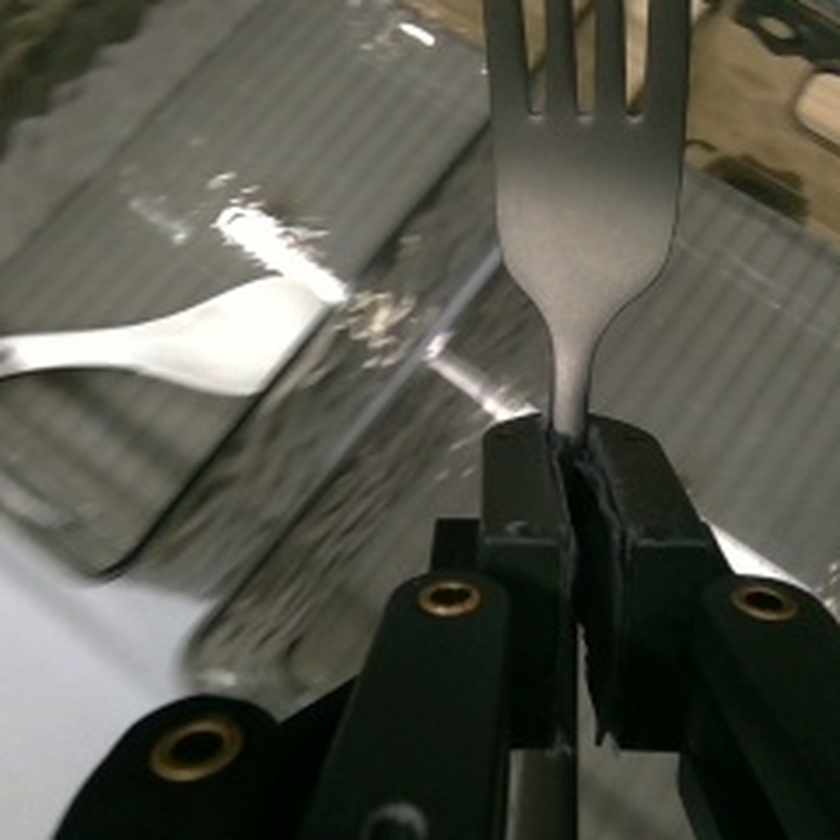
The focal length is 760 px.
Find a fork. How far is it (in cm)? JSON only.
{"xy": [586, 159], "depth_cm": 8.5}
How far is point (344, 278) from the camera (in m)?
0.29
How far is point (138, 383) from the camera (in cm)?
27.4
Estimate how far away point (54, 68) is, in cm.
31.7
